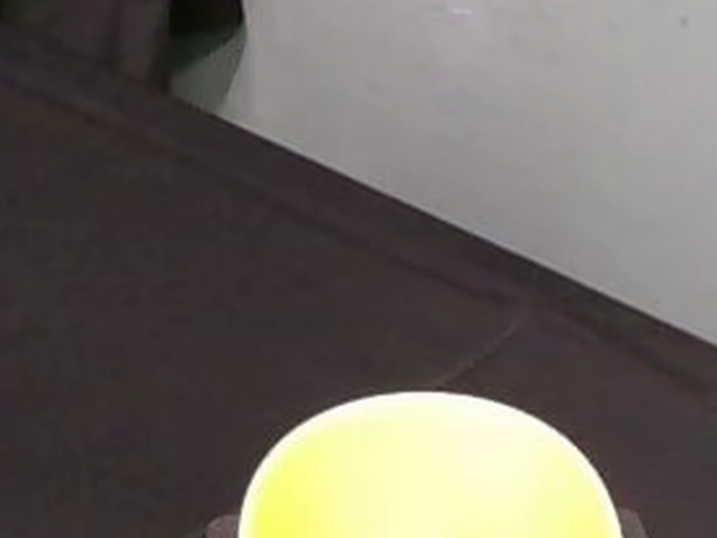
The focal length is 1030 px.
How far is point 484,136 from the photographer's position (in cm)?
86.5

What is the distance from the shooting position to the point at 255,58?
107.5 centimetres

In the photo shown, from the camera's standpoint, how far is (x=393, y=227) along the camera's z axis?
52.4cm

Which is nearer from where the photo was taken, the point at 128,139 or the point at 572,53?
the point at 128,139

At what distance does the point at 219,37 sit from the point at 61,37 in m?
0.25

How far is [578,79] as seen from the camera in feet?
2.54

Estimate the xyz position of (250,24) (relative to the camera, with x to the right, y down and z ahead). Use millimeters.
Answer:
(-110, -247, 1059)

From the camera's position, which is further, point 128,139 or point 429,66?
point 429,66

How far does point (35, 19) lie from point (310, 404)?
0.59m

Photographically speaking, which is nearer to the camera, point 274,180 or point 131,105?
point 274,180

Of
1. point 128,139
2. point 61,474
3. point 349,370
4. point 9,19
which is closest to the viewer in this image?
point 61,474

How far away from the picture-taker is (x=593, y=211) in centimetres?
80.3

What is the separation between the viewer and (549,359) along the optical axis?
1.396 ft

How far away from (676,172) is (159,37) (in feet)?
1.50

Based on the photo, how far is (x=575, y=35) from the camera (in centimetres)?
76.2

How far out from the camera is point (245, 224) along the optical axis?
1.724 feet

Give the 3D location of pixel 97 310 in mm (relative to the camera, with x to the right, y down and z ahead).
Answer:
(-116, 19, 454)

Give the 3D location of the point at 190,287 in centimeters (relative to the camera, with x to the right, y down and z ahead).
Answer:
(-7.7, 0.9, 47.1)

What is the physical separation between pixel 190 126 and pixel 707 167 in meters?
0.35

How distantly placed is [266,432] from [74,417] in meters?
0.07

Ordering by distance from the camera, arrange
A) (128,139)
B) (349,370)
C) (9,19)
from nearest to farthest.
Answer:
(349,370)
(128,139)
(9,19)

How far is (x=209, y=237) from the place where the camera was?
1.686ft

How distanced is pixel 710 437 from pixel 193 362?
0.676 ft
